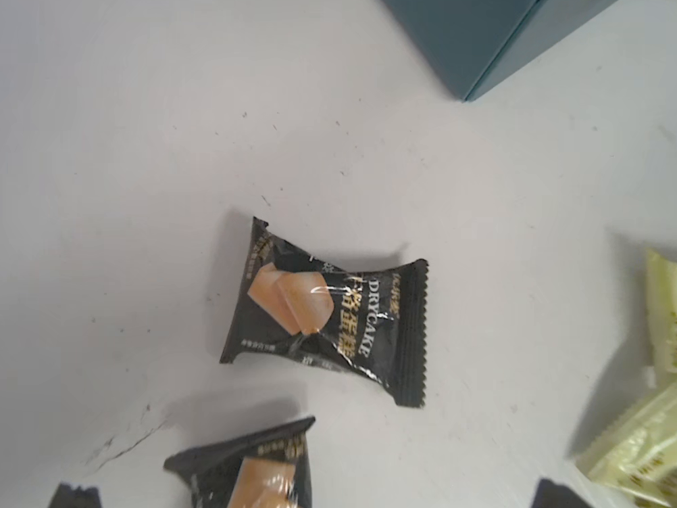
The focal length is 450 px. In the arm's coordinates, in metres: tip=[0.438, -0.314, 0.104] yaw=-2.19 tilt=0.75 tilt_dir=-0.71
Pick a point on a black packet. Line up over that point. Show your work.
Black packet: at (361, 311)
Going straight down, the gripper lands at: (269, 438)
Error right in the image ≈ 0.038 m
Error up in the image ≈ 0.045 m
Image right, in the arm's axes = (cos(yaw), sin(yaw)) = (cos(-2.19), sin(-2.19)) = (-0.580, -0.814)
Image up, in the arm's axes = (-sin(yaw), cos(yaw)) = (0.814, -0.580)
Move = error right · image right + error up · image up = 0.038 · (-0.580, -0.814) + 0.045 · (0.814, -0.580) = (0.015, -0.057) m
New position = tip + move = (0.438, -0.314) + (0.015, -0.057) = (0.453, -0.371) m
Distance to move = √(0.015² + (-0.057)²) = 0.059 m
Already lined up (within 0.02 m)? 0.059 ≥ 0.02, so no
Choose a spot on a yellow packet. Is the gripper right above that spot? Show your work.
Yellow packet: at (658, 455)
Going straight down, the gripper lands at: (269, 438)
Error right in the image ≈ 0.159 m
Error up in the image ≈ -0.008 m
Image right, in the arm's axes = (cos(yaw), sin(yaw)) = (cos(-2.19), sin(-2.19)) = (-0.580, -0.814)
Image up, in the arm's axes = (-sin(yaw), cos(yaw)) = (0.814, -0.580)
Move = error right · image right + error up · image up = 0.159 · (-0.580, -0.814) + (-0.008) · (0.814, -0.580) = (-0.099, -0.125) m
New position = tip + move = (0.438, -0.314) + (-0.099, -0.125) = (0.339, -0.439) m
Distance to move = √((-0.099)² + (-0.125)²) = 0.159 m
Lined up (within 0.02 m)? 0.159 ≥ 0.02, so no
